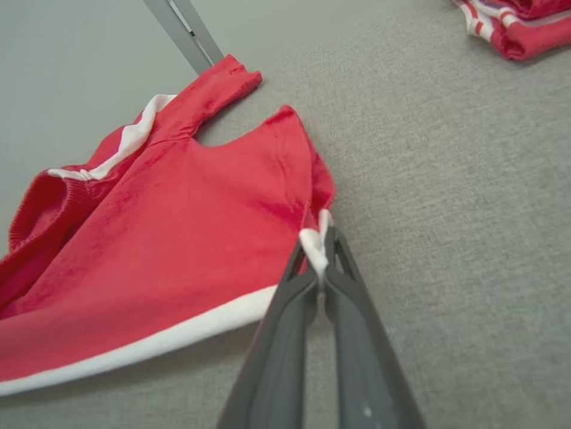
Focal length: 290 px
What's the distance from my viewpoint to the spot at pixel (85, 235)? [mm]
216 millimetres

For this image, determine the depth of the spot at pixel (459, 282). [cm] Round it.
11 centimetres

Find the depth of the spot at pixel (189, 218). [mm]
194 millimetres

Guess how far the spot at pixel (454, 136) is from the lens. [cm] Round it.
15 centimetres

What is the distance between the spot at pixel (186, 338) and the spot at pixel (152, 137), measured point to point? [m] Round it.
0.22 metres

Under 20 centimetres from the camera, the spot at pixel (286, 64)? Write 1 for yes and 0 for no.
0

